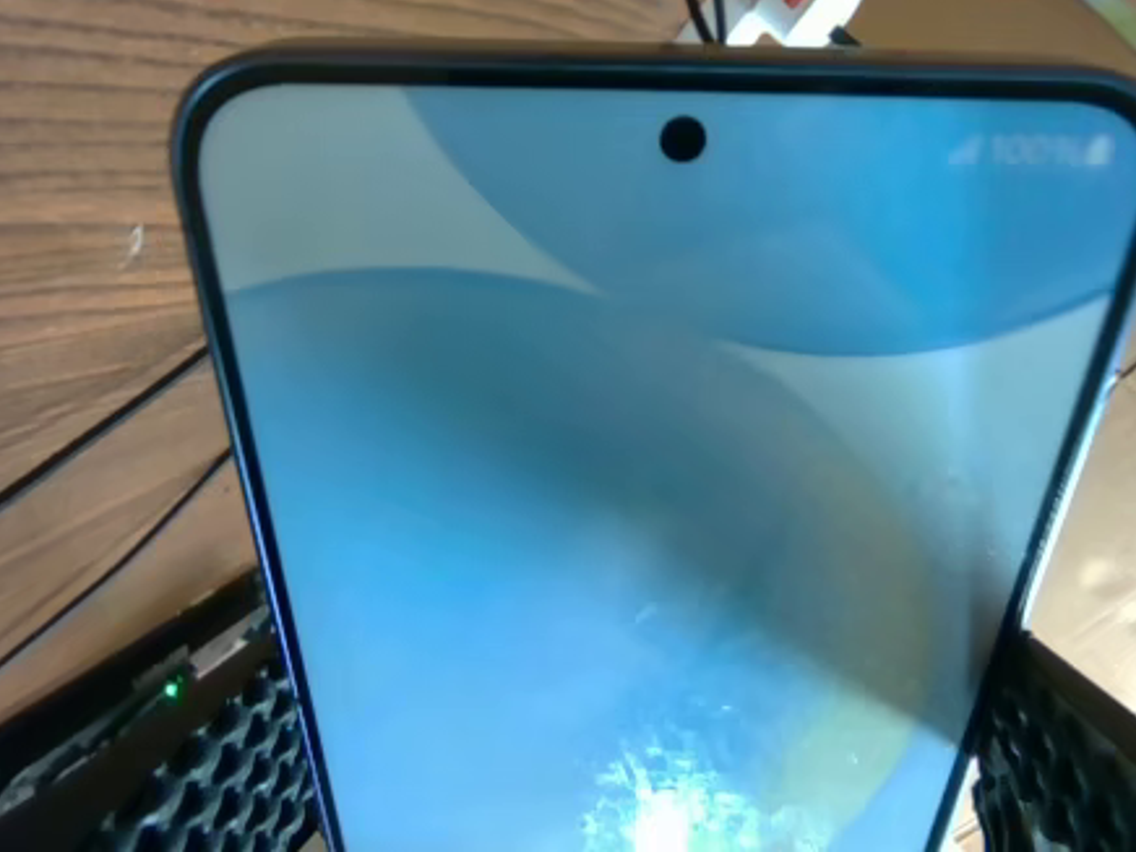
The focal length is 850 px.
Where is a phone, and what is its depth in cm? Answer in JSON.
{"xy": [670, 308], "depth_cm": 6.7}
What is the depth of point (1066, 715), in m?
0.081
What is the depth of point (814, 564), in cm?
8.0
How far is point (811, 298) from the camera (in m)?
0.067
